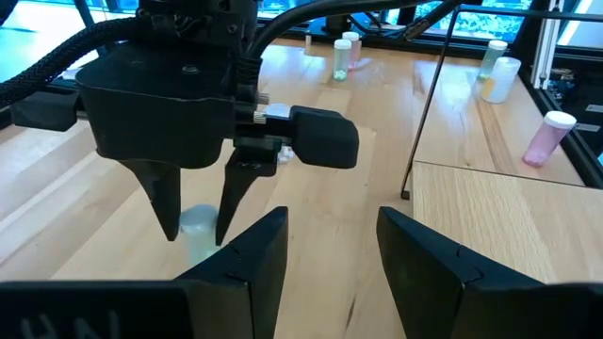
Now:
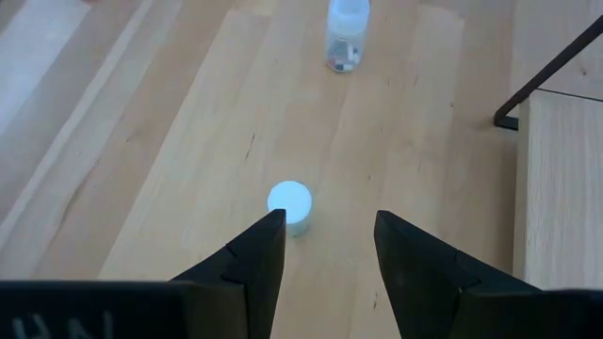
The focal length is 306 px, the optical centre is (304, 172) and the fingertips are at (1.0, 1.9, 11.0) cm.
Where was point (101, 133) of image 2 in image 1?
[62, 203]
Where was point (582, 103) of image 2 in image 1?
[451, 169]
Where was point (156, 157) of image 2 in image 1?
[107, 220]
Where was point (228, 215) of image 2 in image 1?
[157, 266]
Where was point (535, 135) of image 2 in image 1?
[417, 189]
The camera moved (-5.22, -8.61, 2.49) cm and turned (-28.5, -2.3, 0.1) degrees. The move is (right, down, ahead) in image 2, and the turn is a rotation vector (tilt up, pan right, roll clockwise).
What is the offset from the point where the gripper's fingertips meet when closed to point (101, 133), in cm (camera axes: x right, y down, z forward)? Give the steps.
In image 1: (62, 203)
Lens distortion: small
With the camera's turn undone = (62, 203) rotated by (28.5, 2.3, -0.1) degrees = (64, 46)
Parallax in y = 46 − 133 = -87 px
Pixels from centre = 46 − 172 = -126 px
Depth = (focal length × move down − pixels from centre × move ahead) / parallax = (306 × (-8.61) − (-126) × 2.49) / (-87) = (-2634.66 − (-313.74)) / (-87) = -2320.92 / (-87) = 26.7 cm
Right of the camera ≈ -17.9 cm
Down from the camera ≈ -3.5 cm
From the fingertips = (right, down, depth) − fingertips = (-17.9, -3.5, 26.7) − (1.0, 1.9, 11.0) = (-18.9, -5.4, 15.7) cm
Between the fingers? no
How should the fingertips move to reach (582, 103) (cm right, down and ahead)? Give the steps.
In image 1: (451, 169)
Lens distortion: small
With the camera's turn undone = (451, 169) rotated by (28.5, 2.3, -0.1) degrees = (489, 0)
Parallax in y = 0 − 103 = -103 px
Pixels from centre = 0 − 172 = -172 px
Depth = (focal length × move down − pixels from centre × move ahead) / parallax = (306 × (-8.61) − (-172) × 2.49) / (-103) = (-2634.66 − (-428.28)) / (-103) = -2206.38 / (-103) = 21.4 cm
Right of the camera ≈ 19.7 cm
Down from the camera ≈ -4.9 cm
From the fingertips = (right, down, depth) − fingertips = (19.7, -4.9, 21.4) − (1.0, 1.9, 11.0) = (18.7, -6.8, 10.4) cm
Between the fingers? no
